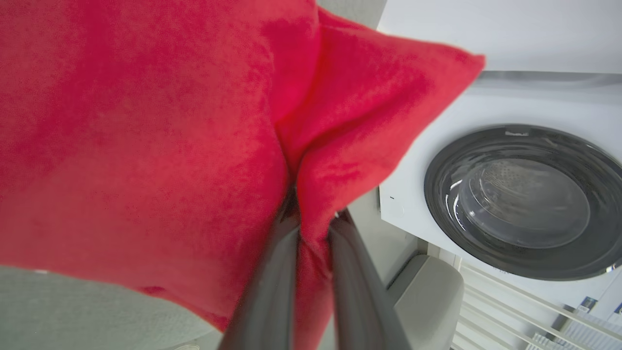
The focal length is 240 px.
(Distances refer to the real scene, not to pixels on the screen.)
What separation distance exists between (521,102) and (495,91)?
58mm

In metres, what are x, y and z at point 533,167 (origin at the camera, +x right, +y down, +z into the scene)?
(0.519, -0.012, 0.532)

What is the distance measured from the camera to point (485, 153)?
0.575m

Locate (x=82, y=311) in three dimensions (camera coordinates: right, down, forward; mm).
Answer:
(-125, 77, 124)

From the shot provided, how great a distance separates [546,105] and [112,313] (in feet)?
2.443

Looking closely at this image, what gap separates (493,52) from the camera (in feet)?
1.867

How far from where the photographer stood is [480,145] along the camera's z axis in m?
0.567

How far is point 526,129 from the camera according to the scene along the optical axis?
0.509 meters

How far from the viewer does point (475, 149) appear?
22.67 inches

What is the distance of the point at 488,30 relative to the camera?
0.531 m

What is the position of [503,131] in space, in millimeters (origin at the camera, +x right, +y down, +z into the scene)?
(450, -96, 537)

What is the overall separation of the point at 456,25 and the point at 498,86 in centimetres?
18.1

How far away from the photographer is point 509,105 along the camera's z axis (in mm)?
529

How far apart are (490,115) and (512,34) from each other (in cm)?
18.0

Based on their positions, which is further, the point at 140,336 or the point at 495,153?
the point at 495,153

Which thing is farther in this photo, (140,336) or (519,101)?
(519,101)

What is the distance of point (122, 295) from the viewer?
136mm

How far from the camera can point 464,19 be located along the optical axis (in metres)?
0.538

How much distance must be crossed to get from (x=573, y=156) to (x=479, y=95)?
23.1 centimetres

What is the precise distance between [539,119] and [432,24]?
336mm
